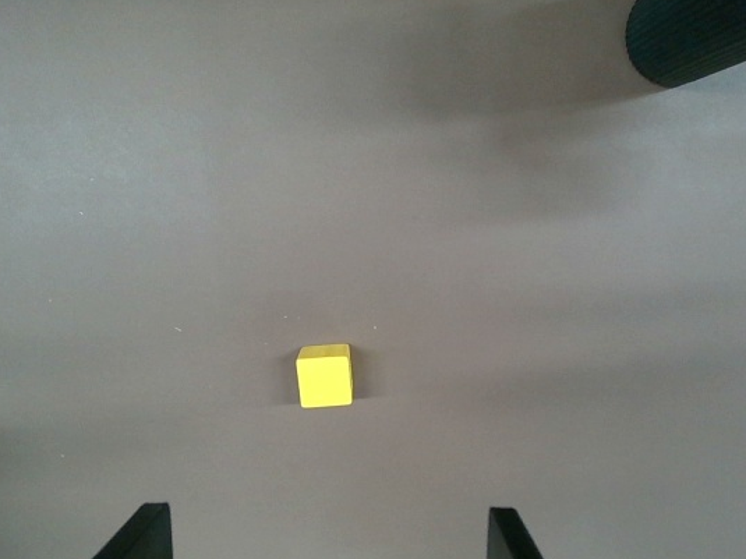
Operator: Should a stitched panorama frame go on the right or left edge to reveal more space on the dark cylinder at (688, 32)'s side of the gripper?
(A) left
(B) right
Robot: B
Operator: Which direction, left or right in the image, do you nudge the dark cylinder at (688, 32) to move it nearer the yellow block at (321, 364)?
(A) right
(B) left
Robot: B
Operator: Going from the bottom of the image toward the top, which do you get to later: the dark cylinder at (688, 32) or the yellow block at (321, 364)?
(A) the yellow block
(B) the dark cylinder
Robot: B
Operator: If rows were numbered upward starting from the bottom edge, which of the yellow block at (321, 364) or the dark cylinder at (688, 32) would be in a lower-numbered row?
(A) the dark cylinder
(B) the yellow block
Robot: B
